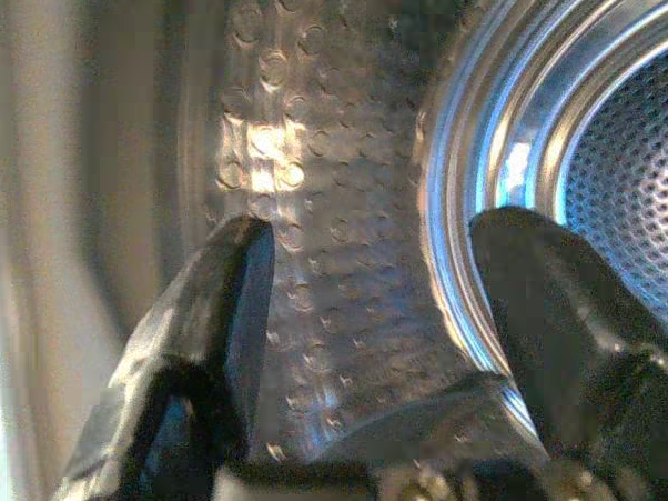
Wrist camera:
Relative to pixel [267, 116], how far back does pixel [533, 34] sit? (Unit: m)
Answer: Around 0.066 meters
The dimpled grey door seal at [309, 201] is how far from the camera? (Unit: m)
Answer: Around 0.428 meters
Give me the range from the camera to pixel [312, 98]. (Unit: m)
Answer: Around 0.399 meters
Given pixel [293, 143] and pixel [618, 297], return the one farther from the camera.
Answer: Pixel [293, 143]
